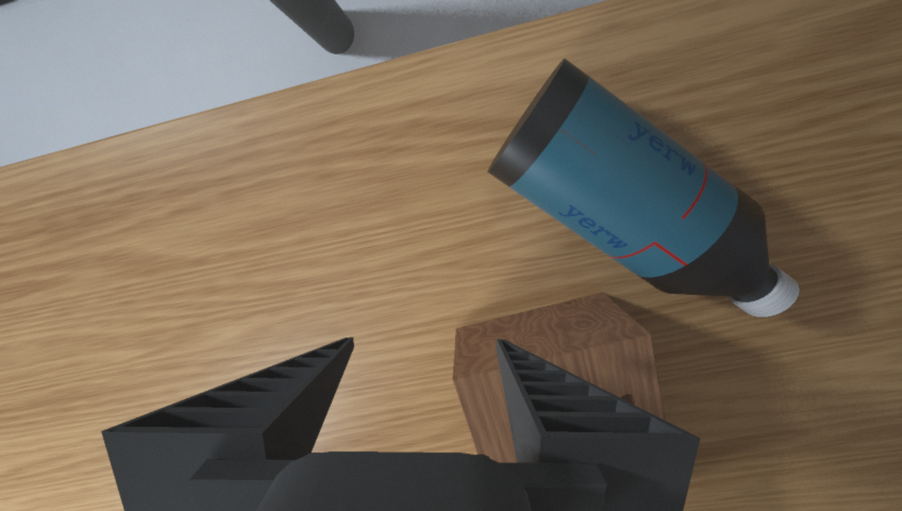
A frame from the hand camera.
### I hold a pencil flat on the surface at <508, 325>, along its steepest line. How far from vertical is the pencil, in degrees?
0°

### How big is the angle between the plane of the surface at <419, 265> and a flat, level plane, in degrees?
0°

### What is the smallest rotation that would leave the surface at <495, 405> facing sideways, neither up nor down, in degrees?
90°

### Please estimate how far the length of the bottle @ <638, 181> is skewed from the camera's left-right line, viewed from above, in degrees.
33°

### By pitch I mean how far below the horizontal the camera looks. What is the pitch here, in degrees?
76°

